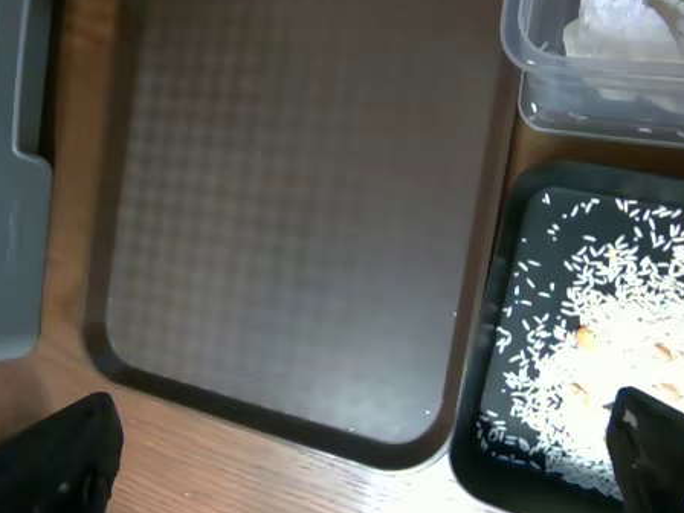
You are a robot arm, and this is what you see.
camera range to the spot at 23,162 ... 39.6 centimetres.
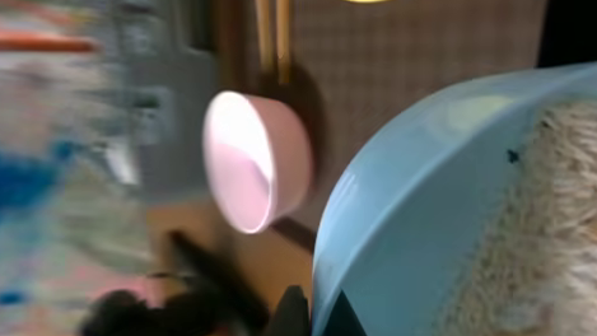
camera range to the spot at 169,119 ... 44.6 centimetres.
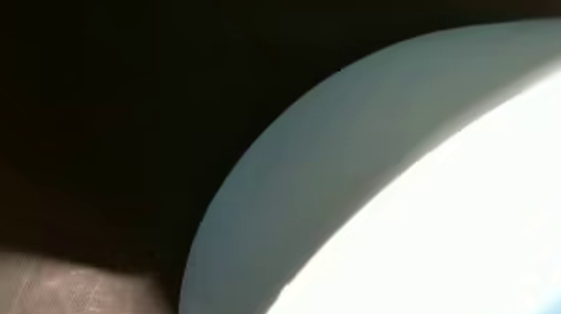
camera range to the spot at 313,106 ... 10.8 centimetres.
